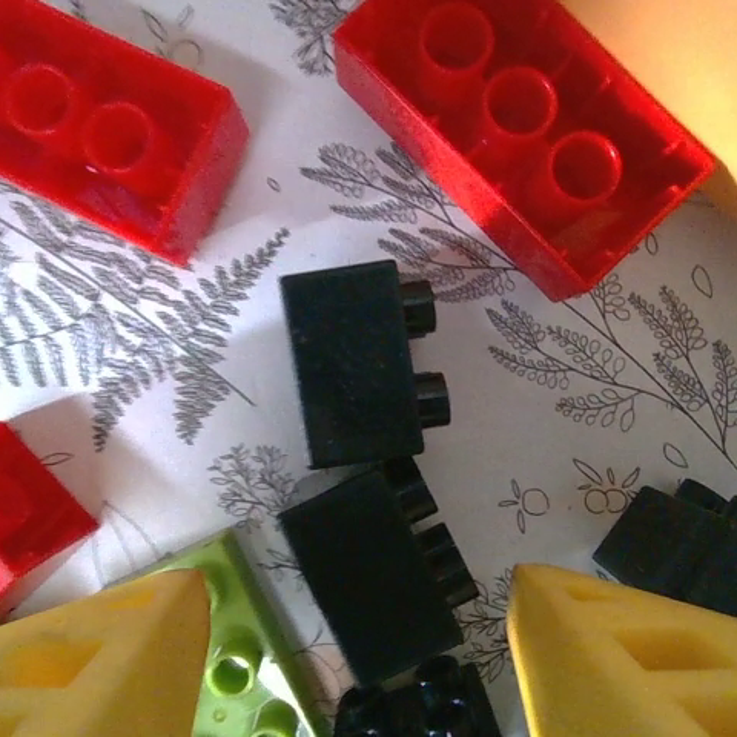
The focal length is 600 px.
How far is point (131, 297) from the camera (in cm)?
12.8
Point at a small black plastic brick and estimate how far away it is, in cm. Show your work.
Pixel: (376, 571)
Edge pixels: (341, 483), (428, 658)
Apparent size = √((428 − 341)² + (658 − 483)²) = 195 px
Actual size ≈ 3.1 cm
Depth = focal length × actual size ÷ apparent size = 600 × 3.1 ÷ 195 = 9.5 cm
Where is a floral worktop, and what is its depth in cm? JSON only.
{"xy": [714, 398], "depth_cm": 12.4}
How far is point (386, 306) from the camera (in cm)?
9.5
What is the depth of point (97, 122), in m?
0.105
